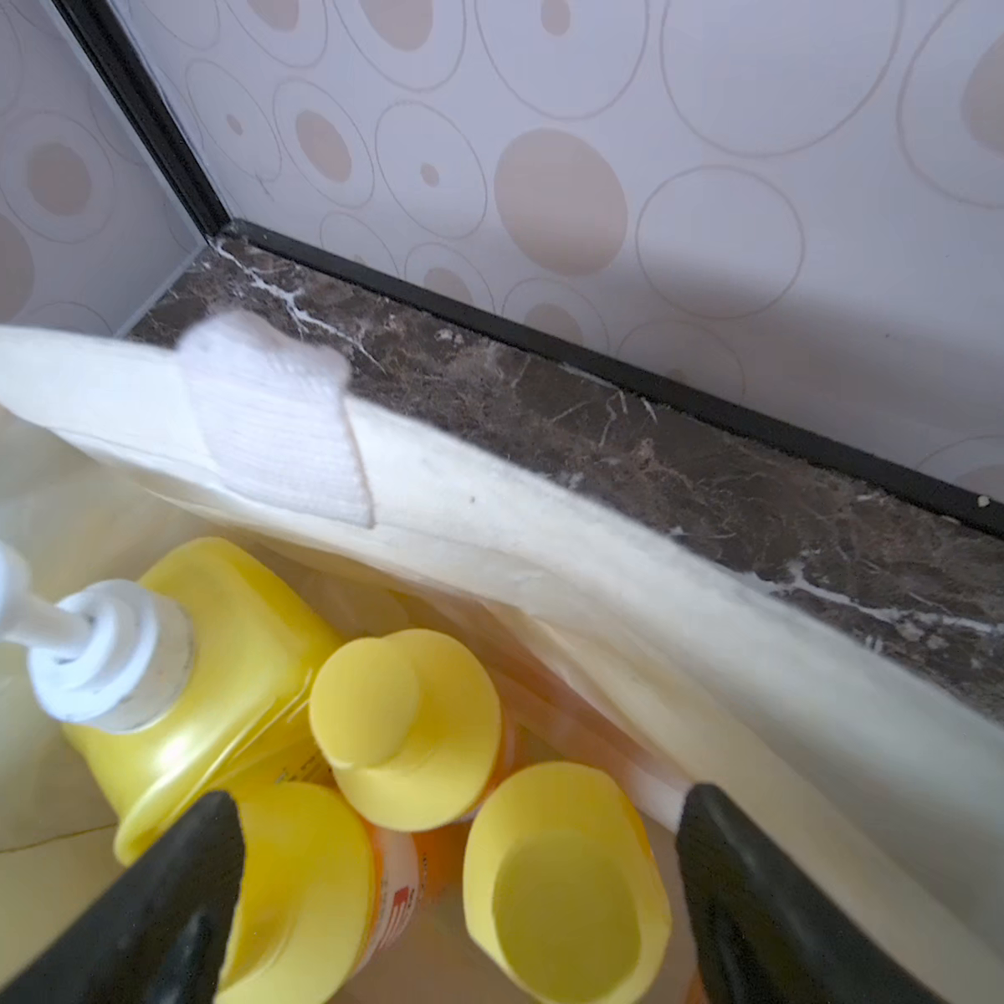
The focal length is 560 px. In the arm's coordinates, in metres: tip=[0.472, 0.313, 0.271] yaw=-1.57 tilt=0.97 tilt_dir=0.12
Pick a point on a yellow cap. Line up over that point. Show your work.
Yellow cap: at (407, 726)
Where the gripper would land: (538, 826)
Offset right in the picture ≈ -0.017 m
Offset up in the picture ≈ 0.018 m
Picture right, in the arm's axes = (cos(yaw), sin(yaw)) = (cos(-1.57), sin(-1.57)) = (0.001, -1.000)
Picture up, in the arm's axes = (-sin(yaw), cos(yaw)) = (1.000, 0.001)
Move = offset right × picture right + offset up × picture up = -0.017 × (0.001, -1.000) + 0.018 × (1.000, 0.001) = (0.018, 0.017) m
Target = tip + move = (0.472, 0.313) + (0.018, 0.017) = (0.490, 0.330) m
Distance to move = √(0.018² + 0.017²) = 0.025 m
Already lined up (within 0.02 m)? 0.025 ≥ 0.02, so no
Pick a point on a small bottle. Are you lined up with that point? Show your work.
Small bottle: at (340, 880)
Where the gripper would land: (538, 826)
Offset right in the picture ≈ -0.043 m
Offset up in the picture ≈ -0.013 m
Picture right, in the arm's axes = (cos(yaw), sin(yaw)) = (cos(-1.57), sin(-1.57)) = (0.001, -1.000)
Picture up, in the arm's axes = (-sin(yaw), cos(yaw)) = (1.000, 0.001)
Move = offset right × picture right + offset up × picture up = -0.043 × (0.001, -1.000) + (-0.013) × (1.000, 0.001) = (-0.013, 0.043) m
Target = tip + move = (0.472, 0.313) + (-0.013, 0.043) = (0.459, 0.356) m
Distance to move = √((-0.013)² + 0.043²) = 0.045 m
Lined up (within 0.02 m)? 0.045 ≥ 0.02, so no
